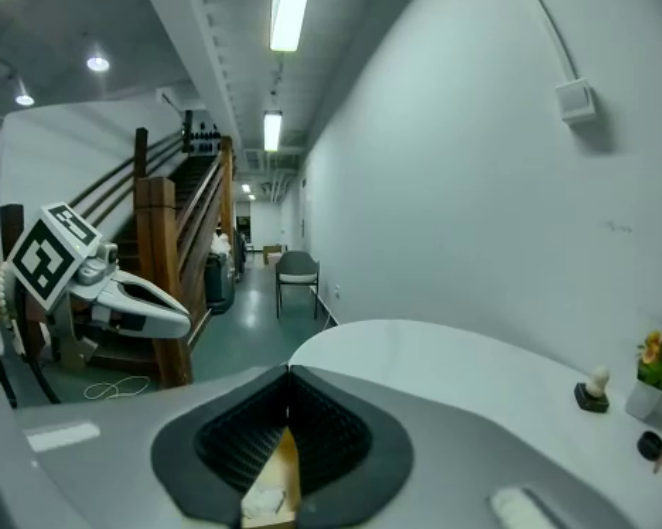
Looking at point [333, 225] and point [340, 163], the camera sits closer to point [340, 163].
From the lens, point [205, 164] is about three hundred sixty centimetres away.
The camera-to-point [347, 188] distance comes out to one hundred sixty-seven centimetres.
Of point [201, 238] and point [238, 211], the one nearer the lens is point [201, 238].
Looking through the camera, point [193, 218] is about one hundred forty-eight centimetres away.
